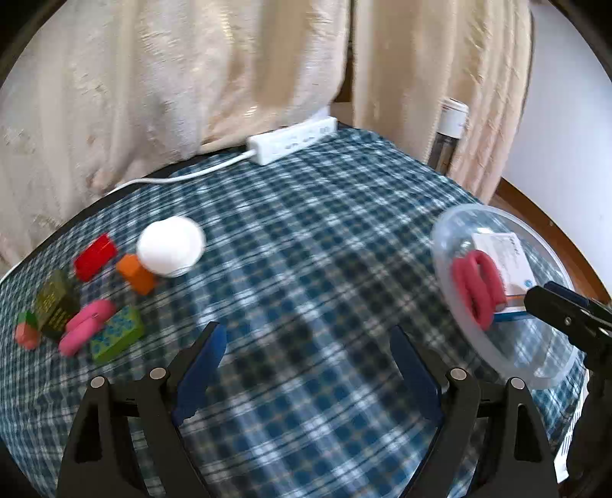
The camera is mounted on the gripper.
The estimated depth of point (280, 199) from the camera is 10.9 in.
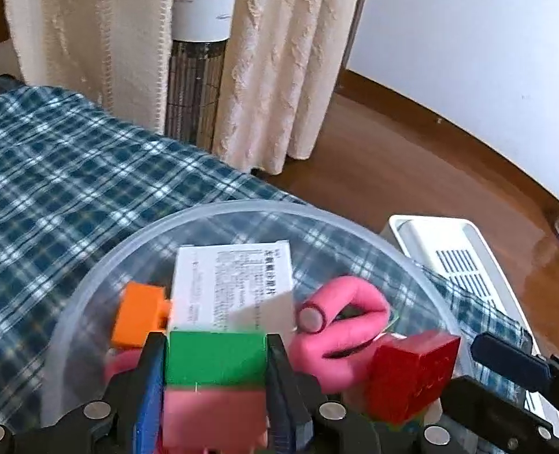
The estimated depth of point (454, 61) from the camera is 77.0 in.
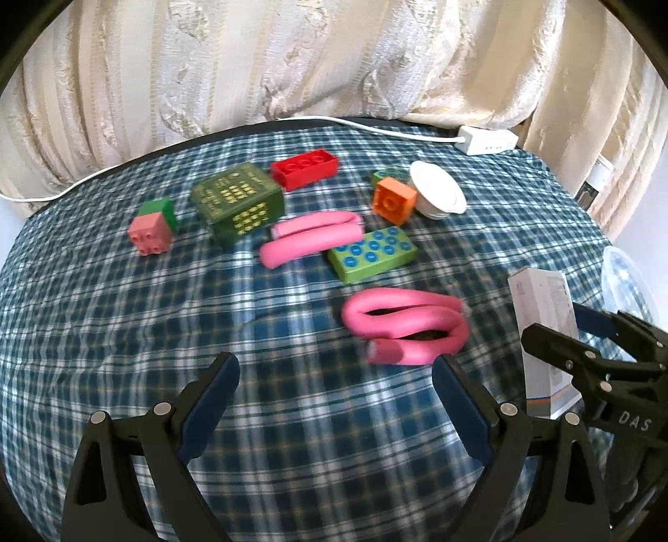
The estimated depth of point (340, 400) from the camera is 5.2 in.
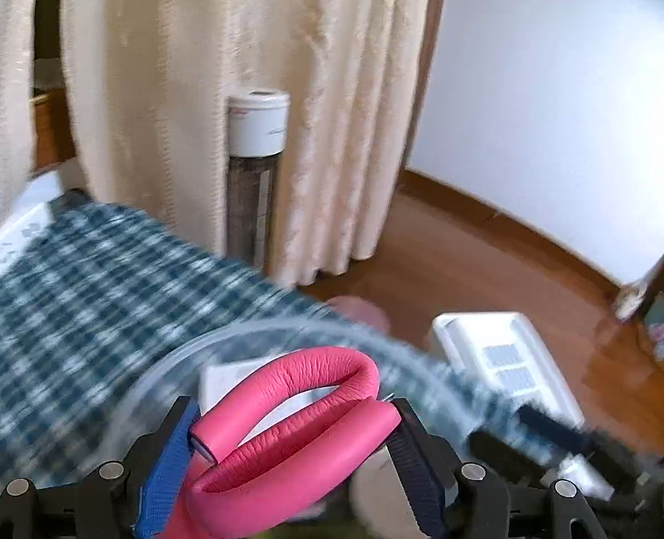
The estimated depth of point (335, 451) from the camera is 3.3 in.
